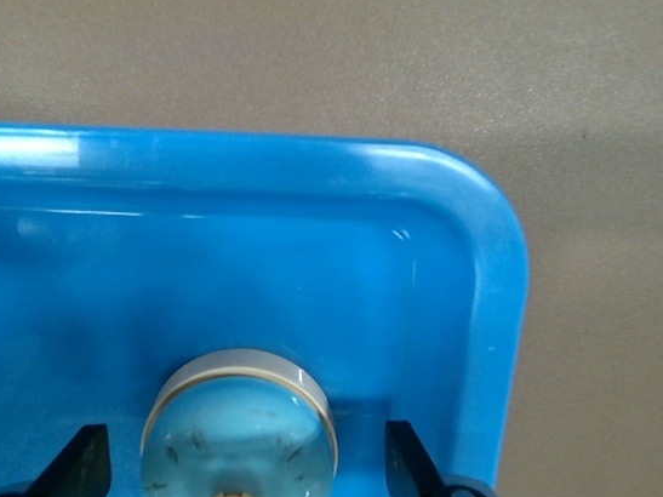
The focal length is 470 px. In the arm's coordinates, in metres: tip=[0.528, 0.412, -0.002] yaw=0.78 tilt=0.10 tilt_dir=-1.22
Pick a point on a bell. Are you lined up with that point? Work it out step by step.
Bell: at (240, 446)
Where the gripper would land: (247, 430)
Gap right in the picture ≈ 0.002 m
Gap up in the picture ≈ 0.016 m (as if seen from straight overhead; perspective puts the point's pixel below the landing spot)
Picture right, in the arm's axes = (cos(yaw), sin(yaw)) = (cos(0.78), sin(0.78)) = (0.711, 0.703)
Picture up, in the arm's axes = (-sin(yaw), cos(yaw)) = (-0.703, 0.711)
Move = gap right × picture right + gap up × picture up = 0.002 × (0.711, 0.703) + 0.016 × (-0.703, 0.711) = (-0.010, 0.013) m
Target = tip + move = (0.528, 0.412) + (-0.010, 0.013) = (0.518, 0.425) m
Distance to move = √((-0.010)² + 0.013²) = 0.016 m
Lined up (within 0.02 m)? 0.016 < 0.02, so yes
